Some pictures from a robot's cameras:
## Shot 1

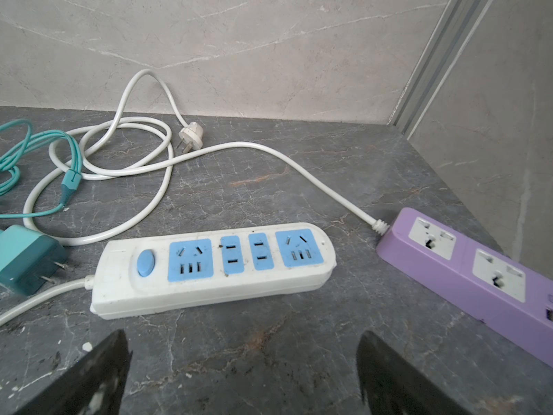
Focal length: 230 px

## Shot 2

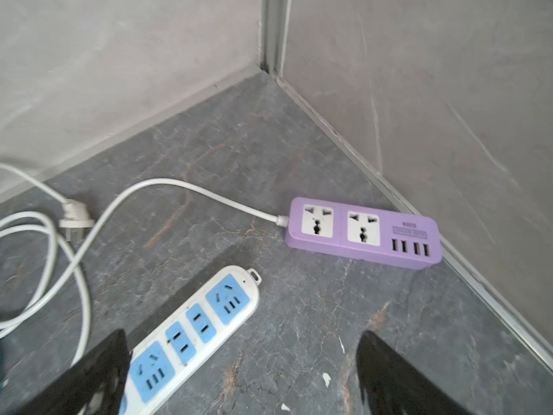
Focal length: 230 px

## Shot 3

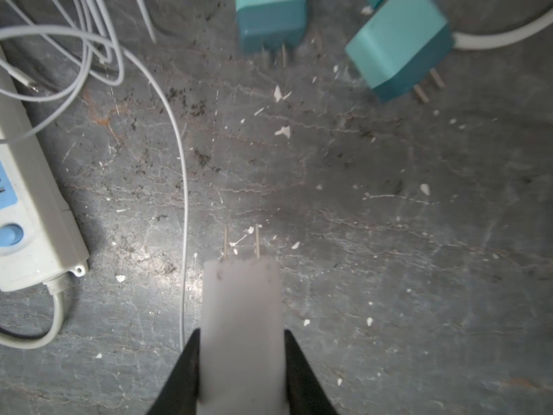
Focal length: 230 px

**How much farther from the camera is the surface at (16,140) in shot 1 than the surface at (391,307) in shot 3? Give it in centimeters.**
7.4 centimeters.

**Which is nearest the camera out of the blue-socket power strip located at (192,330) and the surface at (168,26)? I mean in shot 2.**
The blue-socket power strip located at (192,330).

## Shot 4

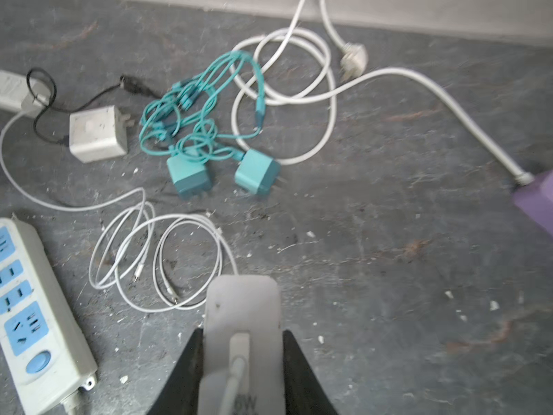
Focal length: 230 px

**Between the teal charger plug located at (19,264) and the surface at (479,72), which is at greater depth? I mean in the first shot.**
The surface at (479,72).

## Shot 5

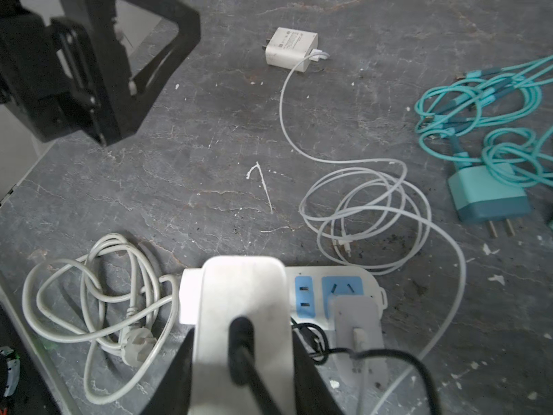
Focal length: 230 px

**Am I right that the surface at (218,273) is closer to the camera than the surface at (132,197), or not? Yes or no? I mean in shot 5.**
Yes.

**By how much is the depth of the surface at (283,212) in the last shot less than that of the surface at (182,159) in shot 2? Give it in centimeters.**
4.7 centimeters.

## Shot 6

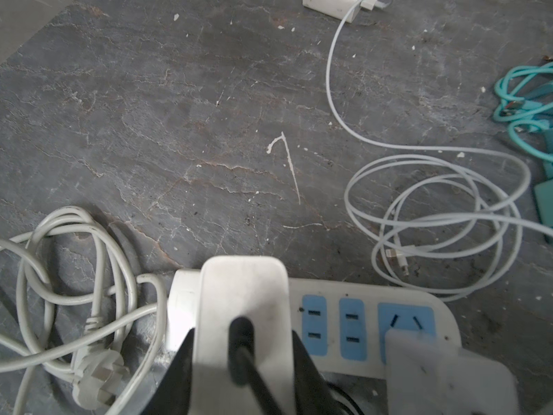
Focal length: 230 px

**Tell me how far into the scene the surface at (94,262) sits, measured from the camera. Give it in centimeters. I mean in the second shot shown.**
25.4 centimeters.

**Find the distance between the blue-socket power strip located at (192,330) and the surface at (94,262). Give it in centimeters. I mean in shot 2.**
15.3 centimeters.

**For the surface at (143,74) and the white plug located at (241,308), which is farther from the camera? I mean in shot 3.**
The surface at (143,74).

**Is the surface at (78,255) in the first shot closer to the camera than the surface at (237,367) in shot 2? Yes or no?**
Yes.

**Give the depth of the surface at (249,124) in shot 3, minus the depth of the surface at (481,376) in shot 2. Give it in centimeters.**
-8.9 centimeters.

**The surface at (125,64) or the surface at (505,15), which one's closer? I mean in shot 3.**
The surface at (125,64).

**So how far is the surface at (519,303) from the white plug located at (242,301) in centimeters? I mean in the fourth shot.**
35.2 centimeters.

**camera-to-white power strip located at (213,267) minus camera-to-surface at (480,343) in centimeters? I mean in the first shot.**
-3.0 centimeters.

